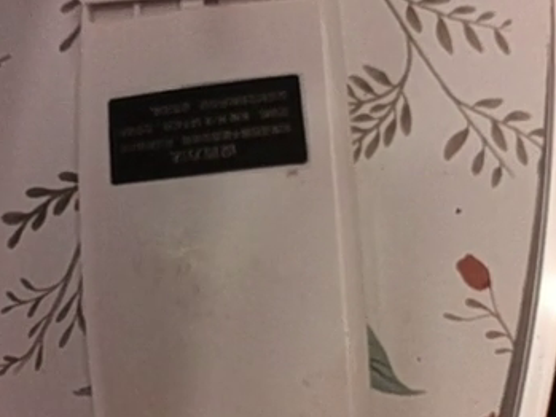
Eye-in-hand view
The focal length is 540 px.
Q: Estimate the distance from the camera to the spot at 250,179. Roughly is fine. Reply in plain English.
A: As far as I can tell, the spot at 250,179 is 10 cm from the camera.
Q: Estimate the distance from the camera to the spot at 524,228. Roughly is fine. Reply in plain English.
A: Seen from the camera, the spot at 524,228 lies at a depth of 11 cm.
Q: What's the spatial distance between the spot at 214,231 and the spot at 250,179? Roughly is fine. Reply in plain English.
A: Straight-line distance, the spot at 214,231 to the spot at 250,179: 1 cm.
